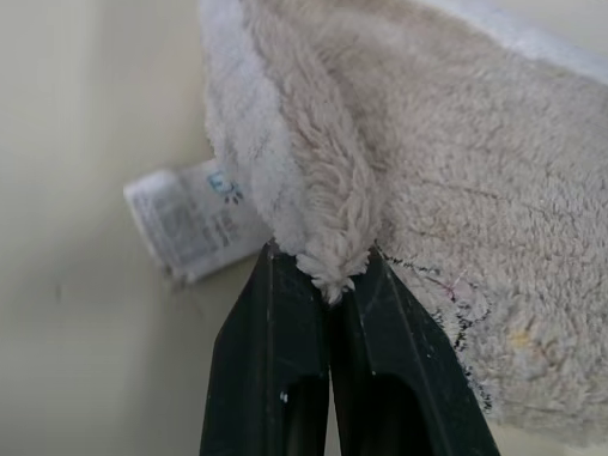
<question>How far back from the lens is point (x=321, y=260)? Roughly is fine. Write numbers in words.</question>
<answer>three inches</answer>
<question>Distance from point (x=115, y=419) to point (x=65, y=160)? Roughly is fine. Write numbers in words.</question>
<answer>two inches</answer>
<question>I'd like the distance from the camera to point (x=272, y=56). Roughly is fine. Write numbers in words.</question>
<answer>four inches</answer>
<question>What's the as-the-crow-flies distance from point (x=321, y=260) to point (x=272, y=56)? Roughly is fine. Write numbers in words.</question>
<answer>two inches</answer>
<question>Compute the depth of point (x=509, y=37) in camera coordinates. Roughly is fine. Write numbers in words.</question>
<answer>five inches</answer>
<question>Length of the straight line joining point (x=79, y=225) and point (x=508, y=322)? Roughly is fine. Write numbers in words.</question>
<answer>four inches</answer>
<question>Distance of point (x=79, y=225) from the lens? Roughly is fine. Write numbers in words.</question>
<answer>four inches</answer>
